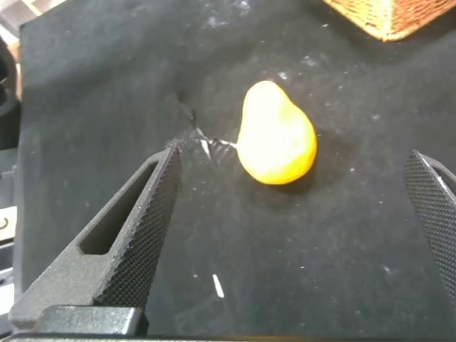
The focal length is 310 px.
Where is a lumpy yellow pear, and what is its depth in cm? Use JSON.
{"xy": [276, 137], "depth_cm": 24.5}
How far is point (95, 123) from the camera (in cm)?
40.8
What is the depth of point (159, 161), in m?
0.113
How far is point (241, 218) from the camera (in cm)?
28.1
